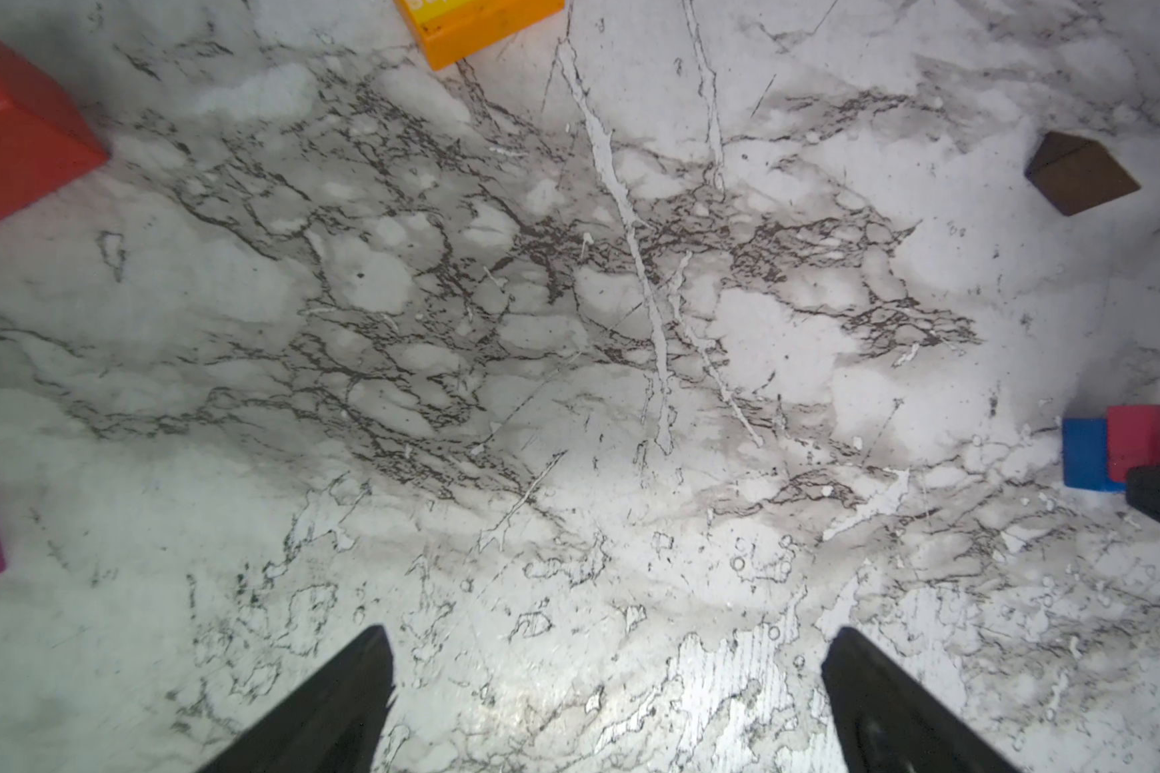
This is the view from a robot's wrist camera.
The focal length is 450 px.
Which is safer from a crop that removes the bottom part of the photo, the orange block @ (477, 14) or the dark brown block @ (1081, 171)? the orange block
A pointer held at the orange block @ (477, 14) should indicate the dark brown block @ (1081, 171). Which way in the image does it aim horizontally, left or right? right
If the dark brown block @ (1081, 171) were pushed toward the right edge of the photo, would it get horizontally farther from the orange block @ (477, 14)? yes
